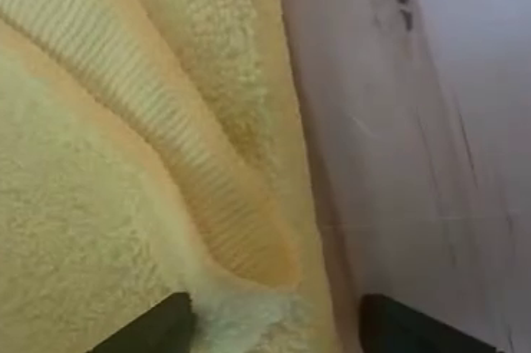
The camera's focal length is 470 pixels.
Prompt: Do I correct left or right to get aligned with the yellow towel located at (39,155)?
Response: left

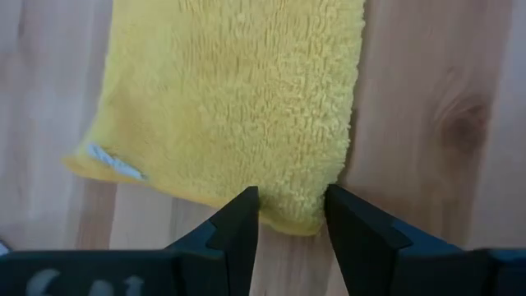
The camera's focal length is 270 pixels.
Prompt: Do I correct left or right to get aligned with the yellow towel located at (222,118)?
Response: left

